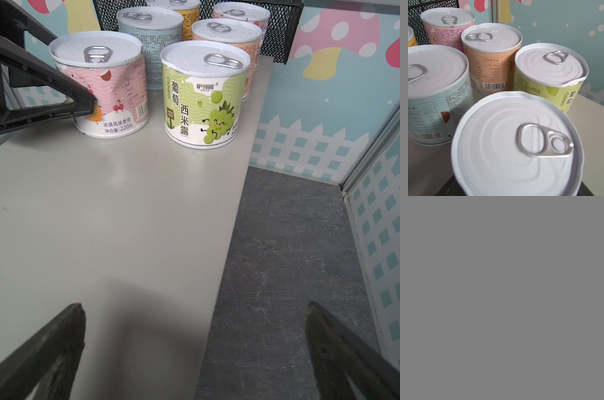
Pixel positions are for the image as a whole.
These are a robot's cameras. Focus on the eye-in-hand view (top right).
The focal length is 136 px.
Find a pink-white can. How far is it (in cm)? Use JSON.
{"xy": [517, 153], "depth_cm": 7.5}
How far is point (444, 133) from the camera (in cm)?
12.8
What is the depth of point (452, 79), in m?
0.112
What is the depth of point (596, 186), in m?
0.124
